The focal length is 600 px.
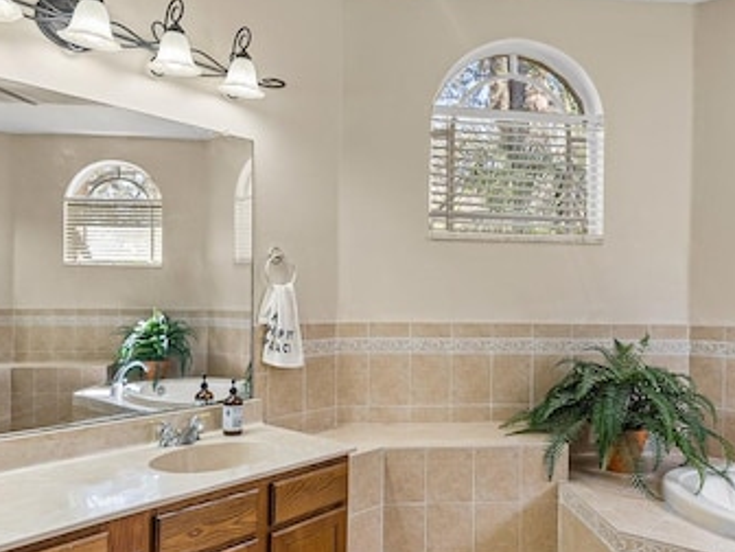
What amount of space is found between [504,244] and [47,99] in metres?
1.93

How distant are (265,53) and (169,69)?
537mm

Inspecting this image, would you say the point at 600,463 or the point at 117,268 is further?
the point at 600,463

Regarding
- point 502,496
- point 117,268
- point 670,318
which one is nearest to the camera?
point 117,268

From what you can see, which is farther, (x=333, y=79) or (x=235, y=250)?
(x=333, y=79)

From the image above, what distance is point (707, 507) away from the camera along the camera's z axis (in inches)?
75.3

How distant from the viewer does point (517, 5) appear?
9.38 ft

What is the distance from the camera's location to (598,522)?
6.84 ft

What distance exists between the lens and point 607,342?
2.80 meters

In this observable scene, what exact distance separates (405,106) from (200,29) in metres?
0.98

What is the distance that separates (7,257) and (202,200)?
66 cm

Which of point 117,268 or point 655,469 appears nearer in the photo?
point 117,268

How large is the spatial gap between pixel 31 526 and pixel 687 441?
2201 mm

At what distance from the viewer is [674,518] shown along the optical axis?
6.58ft

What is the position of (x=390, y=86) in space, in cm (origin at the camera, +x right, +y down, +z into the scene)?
(11, -88, 281)

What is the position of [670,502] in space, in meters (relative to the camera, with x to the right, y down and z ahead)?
(1.11, 0.83, 2.10)

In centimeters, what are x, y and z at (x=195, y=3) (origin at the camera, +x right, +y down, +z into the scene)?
(-62, -99, 225)

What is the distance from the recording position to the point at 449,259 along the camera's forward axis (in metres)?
2.82

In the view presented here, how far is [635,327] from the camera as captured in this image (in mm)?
2817

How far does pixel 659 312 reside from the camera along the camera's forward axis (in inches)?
111

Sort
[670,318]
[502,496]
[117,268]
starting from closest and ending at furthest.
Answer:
[117,268] → [502,496] → [670,318]

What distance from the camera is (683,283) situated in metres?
2.85

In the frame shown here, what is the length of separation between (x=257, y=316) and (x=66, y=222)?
2.55ft
